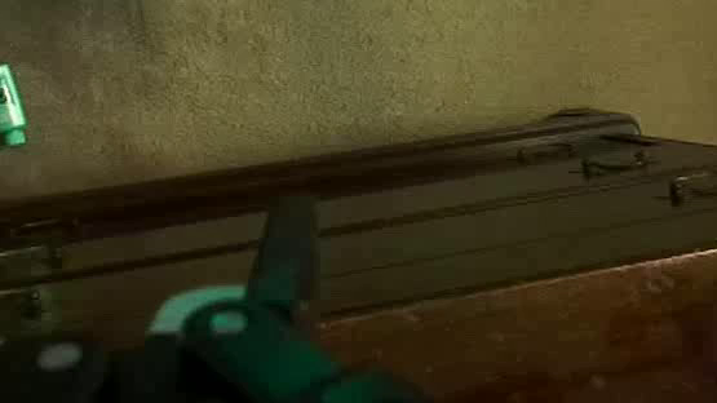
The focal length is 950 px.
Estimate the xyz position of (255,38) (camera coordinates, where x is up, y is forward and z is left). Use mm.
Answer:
(211, 1210, 132)

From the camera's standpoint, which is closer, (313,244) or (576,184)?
(313,244)

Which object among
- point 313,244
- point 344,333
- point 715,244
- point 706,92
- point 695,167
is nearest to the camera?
point 313,244

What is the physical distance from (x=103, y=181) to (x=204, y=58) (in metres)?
0.20

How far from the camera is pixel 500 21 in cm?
127.5

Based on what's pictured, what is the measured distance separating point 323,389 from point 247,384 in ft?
0.04

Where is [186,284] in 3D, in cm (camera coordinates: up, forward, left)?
(-5.8, 69.1, 12.2)

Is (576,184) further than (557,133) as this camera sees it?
No

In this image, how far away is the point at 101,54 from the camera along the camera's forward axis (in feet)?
3.87

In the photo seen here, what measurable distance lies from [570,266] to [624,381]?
69mm

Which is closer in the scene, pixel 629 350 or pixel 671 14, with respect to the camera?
pixel 629 350

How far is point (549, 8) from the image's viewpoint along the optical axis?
1288 mm

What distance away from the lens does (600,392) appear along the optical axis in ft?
1.70

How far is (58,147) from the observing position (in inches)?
46.71

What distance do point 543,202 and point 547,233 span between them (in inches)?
5.08

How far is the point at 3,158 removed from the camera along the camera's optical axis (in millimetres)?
1179

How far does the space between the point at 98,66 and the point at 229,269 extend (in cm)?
55.4

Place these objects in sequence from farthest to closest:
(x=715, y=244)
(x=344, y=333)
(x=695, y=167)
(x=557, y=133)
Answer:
(x=557, y=133) → (x=695, y=167) → (x=715, y=244) → (x=344, y=333)

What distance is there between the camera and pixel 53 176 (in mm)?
1191

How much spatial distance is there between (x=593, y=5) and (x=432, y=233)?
0.71 m

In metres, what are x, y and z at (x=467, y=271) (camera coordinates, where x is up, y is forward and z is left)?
(-0.040, 0.546, -0.063)

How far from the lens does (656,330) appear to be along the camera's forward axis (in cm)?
52.2

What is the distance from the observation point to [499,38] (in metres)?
1.28
